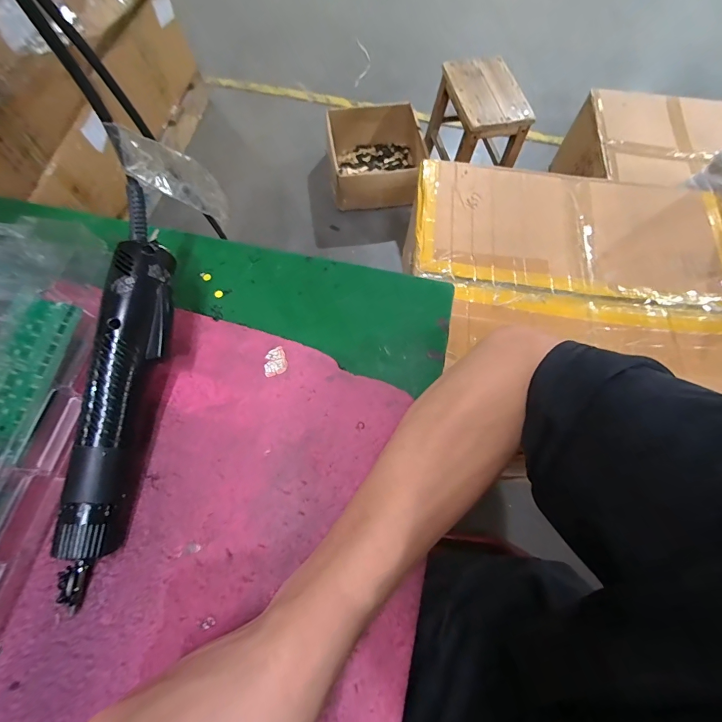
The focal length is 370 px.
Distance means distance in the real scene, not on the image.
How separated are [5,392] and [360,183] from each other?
46.36 inches

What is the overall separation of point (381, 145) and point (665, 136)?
907mm

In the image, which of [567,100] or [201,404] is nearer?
[201,404]

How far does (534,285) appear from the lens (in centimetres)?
61.4

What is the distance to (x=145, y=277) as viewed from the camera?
0.792ft

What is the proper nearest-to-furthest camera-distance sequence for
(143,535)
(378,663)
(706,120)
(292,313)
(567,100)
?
(378,663) < (143,535) < (292,313) < (706,120) < (567,100)

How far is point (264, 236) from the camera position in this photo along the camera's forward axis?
48.37 inches

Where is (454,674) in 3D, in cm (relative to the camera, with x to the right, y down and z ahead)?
(8.5, 28.5, 34.0)

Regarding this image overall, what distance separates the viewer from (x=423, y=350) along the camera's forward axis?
296 millimetres

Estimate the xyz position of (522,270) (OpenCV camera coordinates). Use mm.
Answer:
(270, -152, 625)

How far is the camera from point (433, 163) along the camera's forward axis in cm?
69.1

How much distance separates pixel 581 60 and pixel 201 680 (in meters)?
2.520

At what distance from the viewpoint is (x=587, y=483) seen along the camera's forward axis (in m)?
0.205

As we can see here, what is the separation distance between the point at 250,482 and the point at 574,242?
0.665 m

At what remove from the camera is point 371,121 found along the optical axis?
1.354 meters

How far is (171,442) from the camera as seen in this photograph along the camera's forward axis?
257 mm

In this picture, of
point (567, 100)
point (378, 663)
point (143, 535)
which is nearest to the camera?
point (378, 663)

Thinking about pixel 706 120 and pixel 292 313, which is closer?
pixel 292 313

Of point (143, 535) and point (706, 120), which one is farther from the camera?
point (706, 120)

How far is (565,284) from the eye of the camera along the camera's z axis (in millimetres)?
610

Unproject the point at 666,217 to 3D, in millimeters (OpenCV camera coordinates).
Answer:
(556, -260, 679)

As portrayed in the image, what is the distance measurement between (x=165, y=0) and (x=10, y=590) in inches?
64.24

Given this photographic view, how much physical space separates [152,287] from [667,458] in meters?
0.302
